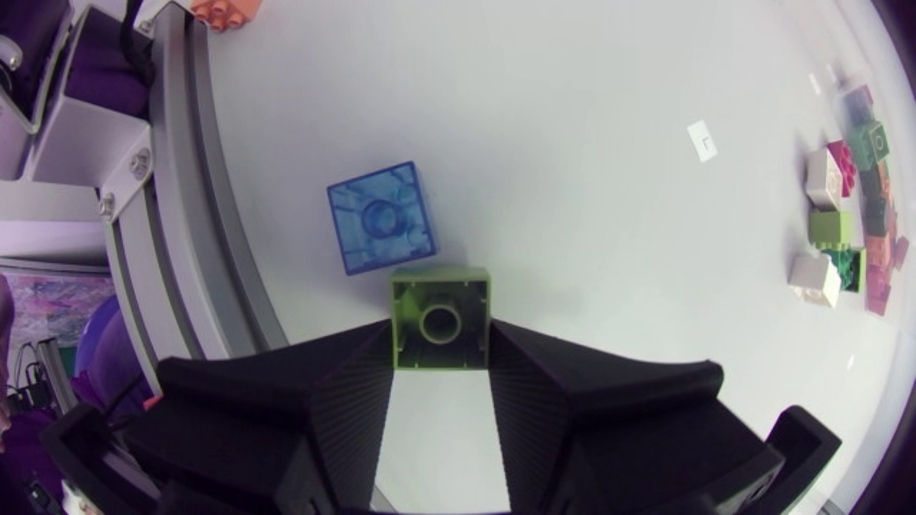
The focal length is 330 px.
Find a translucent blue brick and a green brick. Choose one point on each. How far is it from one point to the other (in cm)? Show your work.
Translucent blue brick: at (377, 200), depth ≈ 10.6 cm
Green brick: at (440, 293), depth ≈ 9.9 cm
Offset across the image ≈ 3.6 cm
Depth offset = 10.6 - 9.9 = 0.7 cm
Total distance = sqrt(offset across the image^2 + depth offset^2) = sqrt(3.6^2 + 0.7^2) = 3.7 cm
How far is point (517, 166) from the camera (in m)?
0.123
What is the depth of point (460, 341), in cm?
10.0
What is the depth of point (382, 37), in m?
0.126
